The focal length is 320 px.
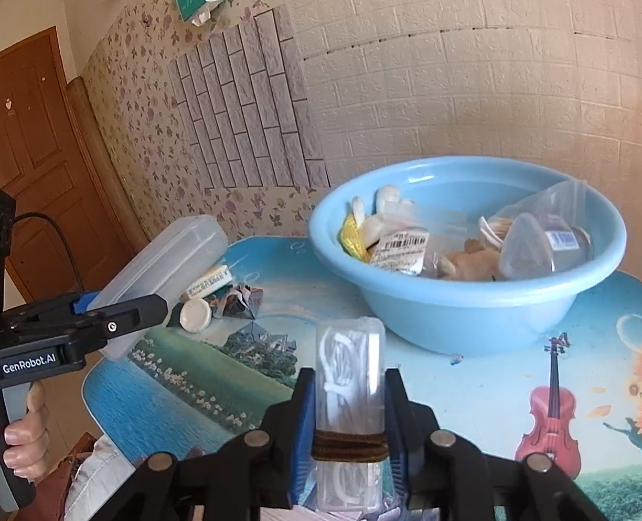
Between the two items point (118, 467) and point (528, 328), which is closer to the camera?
point (528, 328)

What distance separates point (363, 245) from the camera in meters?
0.251

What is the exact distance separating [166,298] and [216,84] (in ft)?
3.413

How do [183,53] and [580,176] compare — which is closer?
[580,176]

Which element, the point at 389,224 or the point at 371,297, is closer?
the point at 371,297

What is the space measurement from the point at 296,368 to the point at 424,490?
0.646 ft

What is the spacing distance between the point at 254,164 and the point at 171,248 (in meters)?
0.963

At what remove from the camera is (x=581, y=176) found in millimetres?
526

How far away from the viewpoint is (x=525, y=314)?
16.0cm

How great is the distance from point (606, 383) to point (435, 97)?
2.230ft

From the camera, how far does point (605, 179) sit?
1.603ft

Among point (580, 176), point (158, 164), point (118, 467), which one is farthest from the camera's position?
point (158, 164)

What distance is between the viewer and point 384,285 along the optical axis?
16.0cm

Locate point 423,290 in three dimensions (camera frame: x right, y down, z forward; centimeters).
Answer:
(4.8, 1.4, 14.7)

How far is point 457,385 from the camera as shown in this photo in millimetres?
194

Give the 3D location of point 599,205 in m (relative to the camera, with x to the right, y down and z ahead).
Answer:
(0.218, -0.051, 0.182)

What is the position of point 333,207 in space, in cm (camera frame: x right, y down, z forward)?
(1.1, -4.6, 27.6)

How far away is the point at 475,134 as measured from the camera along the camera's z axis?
63.6 cm

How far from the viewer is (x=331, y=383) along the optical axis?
0.335 ft

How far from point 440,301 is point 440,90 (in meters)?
0.665

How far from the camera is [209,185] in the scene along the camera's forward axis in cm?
129.5

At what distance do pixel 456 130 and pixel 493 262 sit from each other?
0.593 meters

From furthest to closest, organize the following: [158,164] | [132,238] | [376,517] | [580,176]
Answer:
[132,238]
[158,164]
[580,176]
[376,517]
